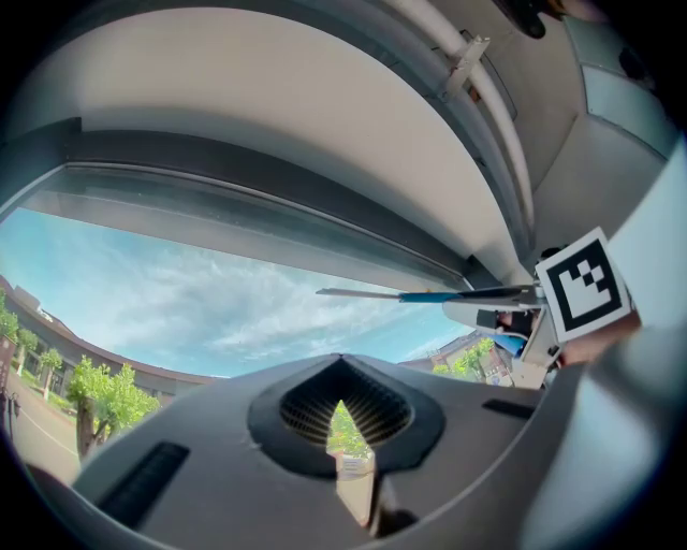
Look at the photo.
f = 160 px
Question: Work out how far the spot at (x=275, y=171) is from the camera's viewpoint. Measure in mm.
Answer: 298

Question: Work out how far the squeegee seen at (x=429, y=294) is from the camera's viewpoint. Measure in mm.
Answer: 212

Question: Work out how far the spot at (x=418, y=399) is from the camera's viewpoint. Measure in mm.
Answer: 55

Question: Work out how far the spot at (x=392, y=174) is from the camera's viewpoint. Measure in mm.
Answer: 367

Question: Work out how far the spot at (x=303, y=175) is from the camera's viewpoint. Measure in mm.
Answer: 326

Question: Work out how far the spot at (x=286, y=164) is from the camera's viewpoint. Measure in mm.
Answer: 305

